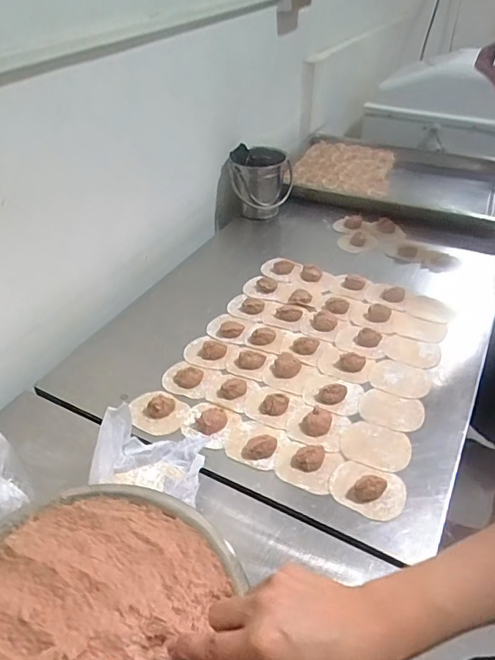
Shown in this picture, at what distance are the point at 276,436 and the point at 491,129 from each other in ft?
4.32

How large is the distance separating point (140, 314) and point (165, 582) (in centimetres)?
55.5

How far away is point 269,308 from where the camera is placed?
90.0cm

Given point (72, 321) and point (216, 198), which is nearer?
point (72, 321)

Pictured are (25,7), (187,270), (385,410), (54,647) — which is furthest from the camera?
(25,7)

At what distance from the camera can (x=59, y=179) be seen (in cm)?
85.3

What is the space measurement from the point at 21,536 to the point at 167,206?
768 mm

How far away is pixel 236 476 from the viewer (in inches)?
24.66

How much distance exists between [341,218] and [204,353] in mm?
582

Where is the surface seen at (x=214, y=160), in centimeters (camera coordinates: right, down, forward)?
(-7.6, -39.3, 112.5)

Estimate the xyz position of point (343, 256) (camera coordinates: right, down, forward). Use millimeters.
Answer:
(211, -161, 1065)

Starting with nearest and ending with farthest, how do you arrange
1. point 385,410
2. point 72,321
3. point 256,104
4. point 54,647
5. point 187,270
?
point 54,647 → point 385,410 → point 72,321 → point 187,270 → point 256,104

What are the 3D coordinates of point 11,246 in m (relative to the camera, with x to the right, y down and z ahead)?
(-0.388, -0.137, 0.797)

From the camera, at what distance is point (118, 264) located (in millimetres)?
984

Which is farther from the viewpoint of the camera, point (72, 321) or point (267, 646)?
point (72, 321)

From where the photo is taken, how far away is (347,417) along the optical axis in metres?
0.70

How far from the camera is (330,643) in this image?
302 mm

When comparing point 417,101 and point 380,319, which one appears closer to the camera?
point 380,319

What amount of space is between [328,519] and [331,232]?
724 millimetres

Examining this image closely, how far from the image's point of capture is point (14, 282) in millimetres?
788

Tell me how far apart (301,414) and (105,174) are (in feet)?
1.98

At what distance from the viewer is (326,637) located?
0.30m

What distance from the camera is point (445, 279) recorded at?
98.9 cm
